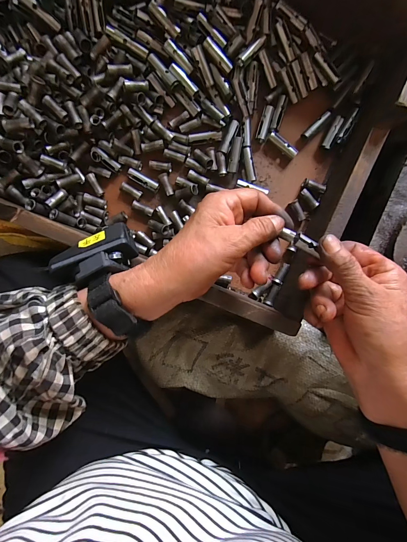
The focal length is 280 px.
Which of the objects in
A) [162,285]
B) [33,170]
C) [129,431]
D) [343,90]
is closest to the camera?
[162,285]

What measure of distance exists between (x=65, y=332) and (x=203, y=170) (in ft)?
0.707

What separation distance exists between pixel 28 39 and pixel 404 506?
57.6 centimetres

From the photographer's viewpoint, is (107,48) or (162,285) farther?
(107,48)

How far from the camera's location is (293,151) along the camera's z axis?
0.313 metres

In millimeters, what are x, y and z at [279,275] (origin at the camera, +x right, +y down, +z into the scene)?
(88, 5, 328)

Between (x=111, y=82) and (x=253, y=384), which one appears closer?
(x=111, y=82)

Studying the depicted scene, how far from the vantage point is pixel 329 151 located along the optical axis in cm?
32.4

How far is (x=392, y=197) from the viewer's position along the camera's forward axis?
0.983ft

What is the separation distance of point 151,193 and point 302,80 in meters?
0.206

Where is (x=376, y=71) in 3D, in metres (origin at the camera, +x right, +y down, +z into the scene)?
(0.184, -0.211, 0.297)

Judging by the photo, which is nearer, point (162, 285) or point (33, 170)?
point (162, 285)

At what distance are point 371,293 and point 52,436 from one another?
29.0cm

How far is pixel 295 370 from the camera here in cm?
32.3

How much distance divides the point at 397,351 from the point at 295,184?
0.669 ft

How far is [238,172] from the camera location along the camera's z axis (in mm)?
324

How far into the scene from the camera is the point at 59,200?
29.4 cm

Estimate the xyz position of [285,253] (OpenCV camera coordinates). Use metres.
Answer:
(0.097, -0.021, 0.331)

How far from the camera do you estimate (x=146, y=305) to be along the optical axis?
0.734 feet

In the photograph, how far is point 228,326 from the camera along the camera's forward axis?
341mm

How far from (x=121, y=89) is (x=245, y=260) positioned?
0.219 metres

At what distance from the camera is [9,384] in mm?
222

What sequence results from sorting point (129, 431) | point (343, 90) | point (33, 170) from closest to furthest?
point (33, 170) < point (343, 90) < point (129, 431)
